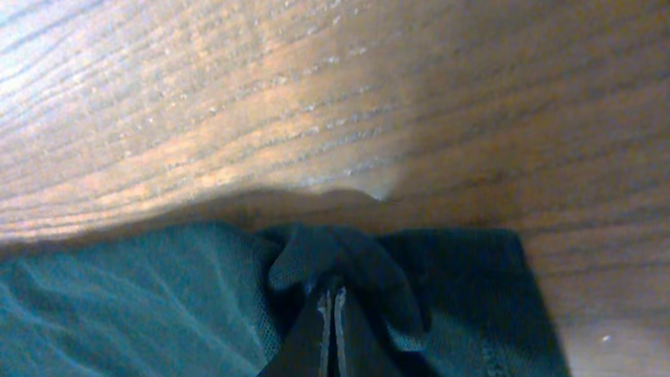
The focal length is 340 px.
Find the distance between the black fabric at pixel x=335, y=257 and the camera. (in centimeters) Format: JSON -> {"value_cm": 10.0}
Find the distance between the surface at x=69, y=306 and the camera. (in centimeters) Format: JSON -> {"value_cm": 17.2}
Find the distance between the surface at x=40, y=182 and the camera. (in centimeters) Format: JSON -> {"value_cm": 17.3}
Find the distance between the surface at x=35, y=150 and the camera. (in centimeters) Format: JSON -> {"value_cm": 16.9}
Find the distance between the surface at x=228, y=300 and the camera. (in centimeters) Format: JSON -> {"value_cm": 11.8}
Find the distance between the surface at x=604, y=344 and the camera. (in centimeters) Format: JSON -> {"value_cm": 8.2}
